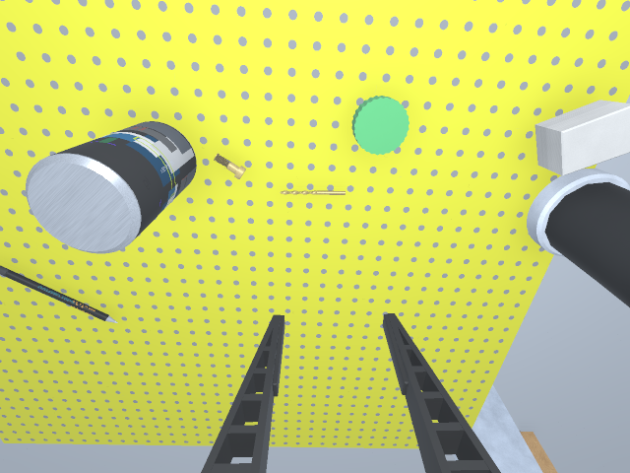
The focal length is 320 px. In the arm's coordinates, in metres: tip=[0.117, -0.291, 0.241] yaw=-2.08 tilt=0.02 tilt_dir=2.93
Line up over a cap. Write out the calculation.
Cap: at (380, 124)
Where the gripper would land: (321, 187)
Offset right in the image: about 0.049 m
Offset up in the image: about 0.062 m
Image right, in the arm's axes = (cos(yaw), sin(yaw)) = (cos(-2.08), sin(-2.08)) = (-0.487, -0.873)
Image up, in the arm's axes = (-sin(yaw), cos(yaw)) = (0.873, -0.487)
Move = offset right * image right + offset up * image up = 0.049 * (-0.487, -0.873) + 0.062 * (0.873, -0.487) = (0.030, -0.073) m
Goal = tip + move = (0.117, -0.291) + (0.030, -0.073) = (0.147, -0.364) m
Distance to move = sqrt(0.030^2 + (-0.073)^2) = 0.079 m
Lined up already (within 0.02 m)? 0.079 >= 0.02, so no
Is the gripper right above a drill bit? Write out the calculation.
Drill bit: at (315, 192)
Where the gripper would land: (321, 187)
Offset right in the image: about -0.005 m
Offset up in the image: about -0.005 m
Image right, in the arm's axes = (cos(yaw), sin(yaw)) = (cos(-2.08), sin(-2.08)) = (-0.487, -0.873)
Image up, in the arm's axes = (-sin(yaw), cos(yaw)) = (0.873, -0.487)
Move = offset right * image right + offset up * image up = -0.005 * (-0.487, -0.873) + (-0.005) * (0.873, -0.487) = (-0.002, 0.007) m
Goal = tip + move = (0.117, -0.291) + (-0.002, 0.007) = (0.115, -0.284) m
Distance to move = sqrt((-0.002)^2 + 0.007^2) = 0.007 m
Lined up (within 0.02 m)? 0.007 < 0.02, so yes
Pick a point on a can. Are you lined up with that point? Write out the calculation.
Can: at (110, 185)
Where the gripper would land: (321, 187)
Offset right in the image: about -0.126 m
Offset up in the image: about 0.045 m
Image right, in the arm's axes = (cos(yaw), sin(yaw)) = (cos(-2.08), sin(-2.08)) = (-0.487, -0.873)
Image up, in the arm's axes = (-sin(yaw), cos(yaw)) = (0.873, -0.487)
Move = offset right * image right + offset up * image up = -0.126 * (-0.487, -0.873) + 0.045 * (0.873, -0.487) = (0.101, 0.088) m
Goal = tip + move = (0.117, -0.291) + (0.101, 0.088) = (0.218, -0.203) m
Distance to move = sqrt(0.101^2 + 0.088^2) = 0.134 m
Lined up (within 0.02 m)? 0.134 >= 0.02, so no
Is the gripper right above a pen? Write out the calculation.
Pen: at (55, 295)
Where the gripper would land: (321, 187)
Offset right in the image: about -0.300 m
Offset up in the image: about -0.125 m
Image right, in the arm's axes = (cos(yaw), sin(yaw)) = (cos(-2.08), sin(-2.08)) = (-0.487, -0.873)
Image up, in the arm's axes = (-sin(yaw), cos(yaw)) = (0.873, -0.487)
Move = offset right * image right + offset up * image up = -0.300 * (-0.487, -0.873) + (-0.125) * (0.873, -0.487) = (0.037, 0.323) m
Goal = tip + move = (0.117, -0.291) + (0.037, 0.323) = (0.154, 0.032) m
Distance to move = sqrt(0.037^2 + 0.323^2) = 0.325 m
Lined up (within 0.02 m)? 0.325 >= 0.02, so no
